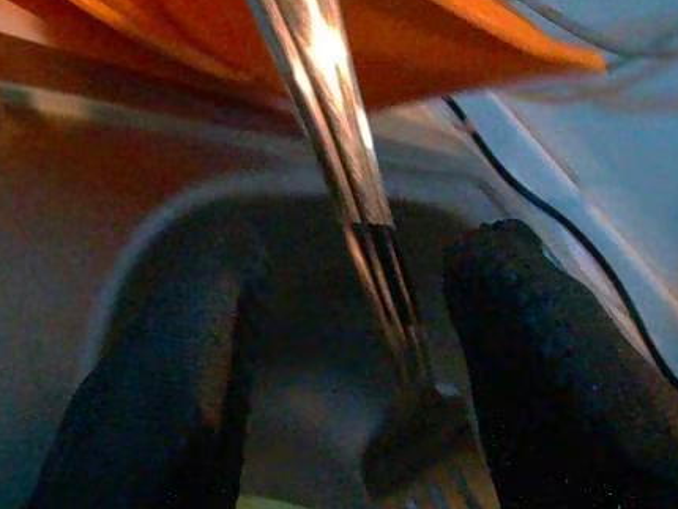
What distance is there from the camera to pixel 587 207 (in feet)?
1.557

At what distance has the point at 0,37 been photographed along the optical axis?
139 millimetres

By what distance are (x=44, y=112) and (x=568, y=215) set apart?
415 mm

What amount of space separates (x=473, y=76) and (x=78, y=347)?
0.396 ft

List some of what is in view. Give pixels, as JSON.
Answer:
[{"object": "metal fork", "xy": [331, 130]}]

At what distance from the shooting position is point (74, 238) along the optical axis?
0.392 feet

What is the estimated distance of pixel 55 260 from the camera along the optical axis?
112mm

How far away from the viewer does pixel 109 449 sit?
61mm

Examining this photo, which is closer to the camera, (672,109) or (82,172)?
(82,172)

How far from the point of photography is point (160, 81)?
0.181m

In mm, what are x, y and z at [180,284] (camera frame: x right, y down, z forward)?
(-20, 4, 81)

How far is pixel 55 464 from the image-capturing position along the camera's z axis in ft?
0.205

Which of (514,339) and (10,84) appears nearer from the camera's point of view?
(514,339)

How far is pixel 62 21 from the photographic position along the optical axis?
0.512ft

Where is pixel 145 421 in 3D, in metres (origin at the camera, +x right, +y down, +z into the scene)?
(-0.019, 0.016, 0.063)

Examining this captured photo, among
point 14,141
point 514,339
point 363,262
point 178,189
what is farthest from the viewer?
point 178,189

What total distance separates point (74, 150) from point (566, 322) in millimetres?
109

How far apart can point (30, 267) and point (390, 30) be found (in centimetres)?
10.1
